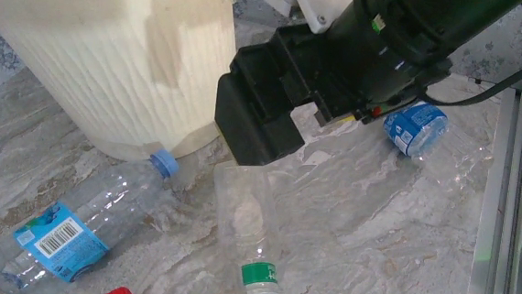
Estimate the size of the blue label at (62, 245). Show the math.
True size ≈ 6.8 cm
Edges: (35, 218), (87, 269)
Size in pixels = sqrt((87 - 35)^2 + (269 - 218)^2) = 73 px
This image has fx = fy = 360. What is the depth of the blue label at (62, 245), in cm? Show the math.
Distance from the camera = focal length * true size / size in pixels = 360 * 6.8 / 73 = 33.5 cm
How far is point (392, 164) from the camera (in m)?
0.448
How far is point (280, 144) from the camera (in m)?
0.211
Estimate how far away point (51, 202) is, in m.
0.425
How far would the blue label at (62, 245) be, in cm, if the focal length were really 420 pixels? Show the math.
Distance from the camera = focal length * true size / size in pixels = 420 * 6.8 / 73 = 39.1 cm
